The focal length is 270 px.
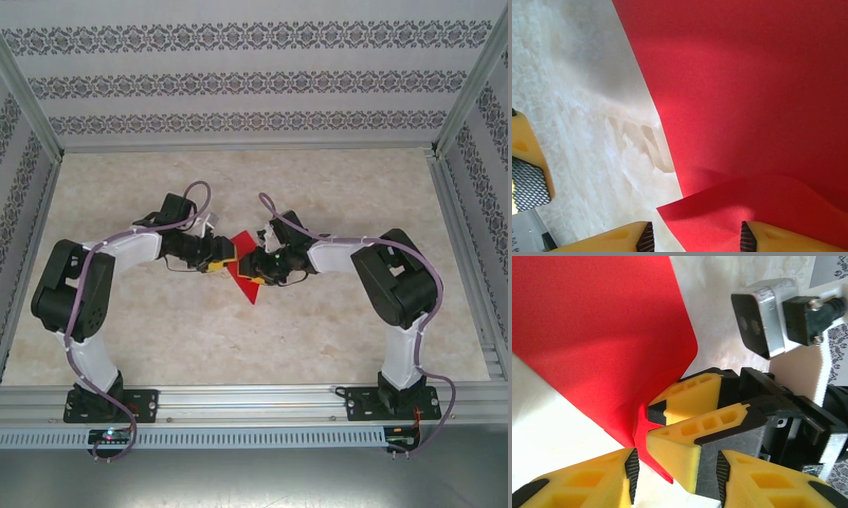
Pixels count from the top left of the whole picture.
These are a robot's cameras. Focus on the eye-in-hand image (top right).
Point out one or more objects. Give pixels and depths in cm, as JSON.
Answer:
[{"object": "paper", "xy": [772, 66], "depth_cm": 7.2}]

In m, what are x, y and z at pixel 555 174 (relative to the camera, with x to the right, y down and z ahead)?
(-0.140, 0.054, 0.312)

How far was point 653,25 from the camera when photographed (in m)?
0.11

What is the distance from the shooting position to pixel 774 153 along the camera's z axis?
0.257ft

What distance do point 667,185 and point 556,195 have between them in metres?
0.26

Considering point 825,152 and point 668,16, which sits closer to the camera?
point 825,152

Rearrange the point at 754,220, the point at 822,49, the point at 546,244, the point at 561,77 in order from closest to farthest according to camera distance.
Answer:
the point at 822,49
the point at 754,220
the point at 561,77
the point at 546,244

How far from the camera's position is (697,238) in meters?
0.11

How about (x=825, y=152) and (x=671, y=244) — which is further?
(x=671, y=244)

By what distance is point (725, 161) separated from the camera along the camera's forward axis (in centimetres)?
9.5

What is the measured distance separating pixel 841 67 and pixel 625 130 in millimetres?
113

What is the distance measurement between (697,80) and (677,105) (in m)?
0.02

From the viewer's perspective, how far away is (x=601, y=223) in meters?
0.23

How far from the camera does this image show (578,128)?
21.0 centimetres

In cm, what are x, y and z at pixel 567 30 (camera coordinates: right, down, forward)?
(-7.2, -6.1, 17.9)

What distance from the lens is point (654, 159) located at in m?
0.13

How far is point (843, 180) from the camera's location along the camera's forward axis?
64 mm

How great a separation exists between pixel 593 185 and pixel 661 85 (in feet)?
0.45
